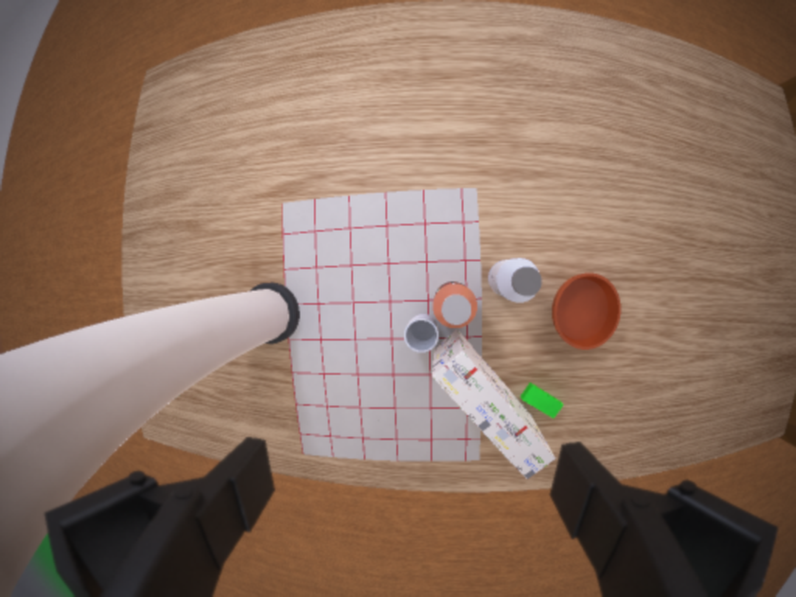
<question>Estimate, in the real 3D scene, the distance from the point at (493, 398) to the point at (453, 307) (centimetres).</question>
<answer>10</answer>
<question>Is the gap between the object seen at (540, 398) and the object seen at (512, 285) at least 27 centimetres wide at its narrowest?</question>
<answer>no</answer>
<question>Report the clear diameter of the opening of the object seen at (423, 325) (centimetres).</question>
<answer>4</answer>
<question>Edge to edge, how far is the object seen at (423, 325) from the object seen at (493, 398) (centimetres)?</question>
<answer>1</answer>
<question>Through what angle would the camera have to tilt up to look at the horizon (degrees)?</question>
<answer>81</answer>
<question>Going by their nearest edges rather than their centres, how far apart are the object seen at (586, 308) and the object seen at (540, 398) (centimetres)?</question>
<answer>7</answer>
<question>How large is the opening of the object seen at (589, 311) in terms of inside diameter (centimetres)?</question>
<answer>9</answer>
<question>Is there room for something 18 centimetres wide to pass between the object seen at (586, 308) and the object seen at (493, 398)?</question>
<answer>no</answer>
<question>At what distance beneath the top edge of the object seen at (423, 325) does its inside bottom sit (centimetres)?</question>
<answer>5</answer>
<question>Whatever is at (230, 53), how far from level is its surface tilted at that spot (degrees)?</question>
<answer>0</answer>
